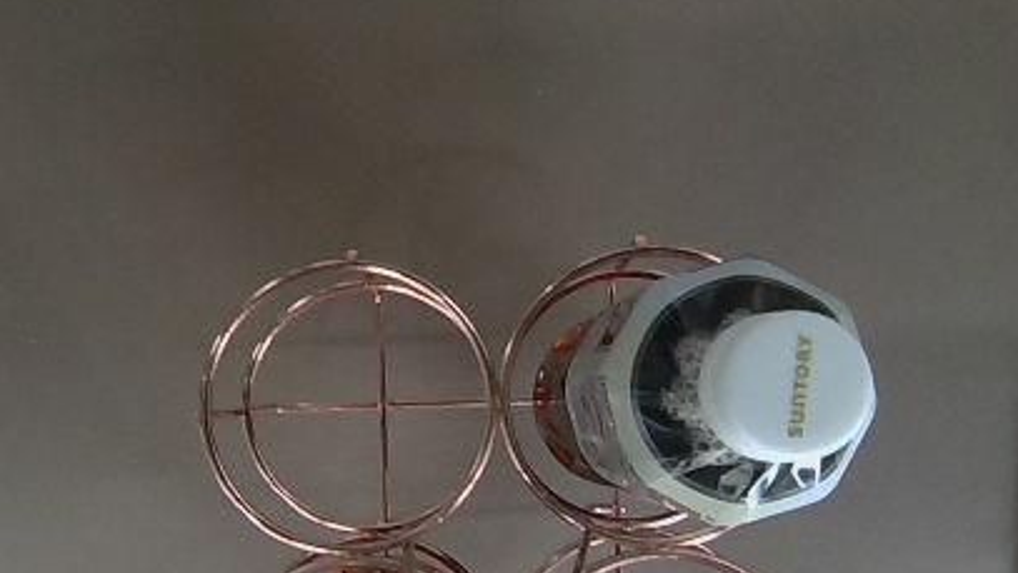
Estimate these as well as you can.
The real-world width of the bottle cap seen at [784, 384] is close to 3.6 cm.
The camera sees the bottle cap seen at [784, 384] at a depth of 24.6 cm.
